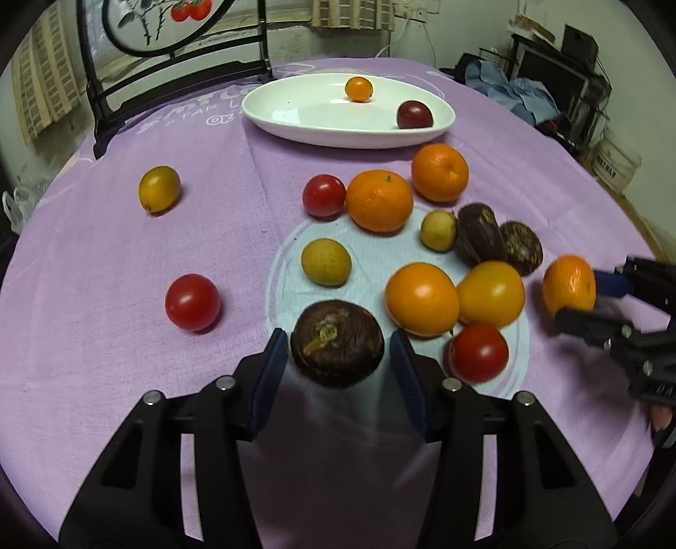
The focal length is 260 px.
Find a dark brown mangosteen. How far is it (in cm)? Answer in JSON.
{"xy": [337, 343], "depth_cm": 10.1}
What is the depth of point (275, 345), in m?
0.104
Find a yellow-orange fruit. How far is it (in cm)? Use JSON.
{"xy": [159, 188], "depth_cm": 16.4}
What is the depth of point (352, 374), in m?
0.100
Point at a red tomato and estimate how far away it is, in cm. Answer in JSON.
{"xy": [192, 301], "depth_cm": 11.1}
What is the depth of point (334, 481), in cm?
8.4
